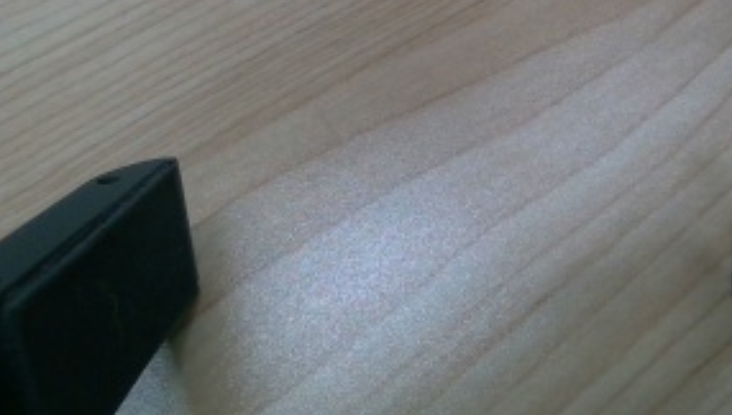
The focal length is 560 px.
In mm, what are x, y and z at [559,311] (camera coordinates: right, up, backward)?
(34, -18, -94)

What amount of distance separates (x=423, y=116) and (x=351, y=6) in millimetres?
32

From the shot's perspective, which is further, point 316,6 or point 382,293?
point 316,6

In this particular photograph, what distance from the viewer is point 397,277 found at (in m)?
0.099

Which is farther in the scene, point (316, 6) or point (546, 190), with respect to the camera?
point (316, 6)

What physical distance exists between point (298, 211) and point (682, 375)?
0.073 metres

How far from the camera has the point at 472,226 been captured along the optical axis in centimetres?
10.1

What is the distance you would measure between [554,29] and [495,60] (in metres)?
0.016

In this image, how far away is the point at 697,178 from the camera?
10.0cm

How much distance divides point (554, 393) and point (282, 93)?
0.251 ft

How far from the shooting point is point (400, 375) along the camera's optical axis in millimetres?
93

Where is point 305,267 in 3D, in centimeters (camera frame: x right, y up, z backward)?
(-1.0, -1.1, -10.2)

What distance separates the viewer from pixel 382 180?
0.348ft

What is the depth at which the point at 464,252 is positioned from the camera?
0.100 m

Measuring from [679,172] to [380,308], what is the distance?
0.063m

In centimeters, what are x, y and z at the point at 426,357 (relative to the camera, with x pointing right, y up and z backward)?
(1.0, -2.5, -9.4)

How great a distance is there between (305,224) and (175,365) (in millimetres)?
32

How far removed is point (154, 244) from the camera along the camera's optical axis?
7.9 cm

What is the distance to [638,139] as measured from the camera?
10.4 cm

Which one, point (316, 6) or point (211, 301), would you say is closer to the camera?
point (211, 301)

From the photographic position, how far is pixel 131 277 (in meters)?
0.074
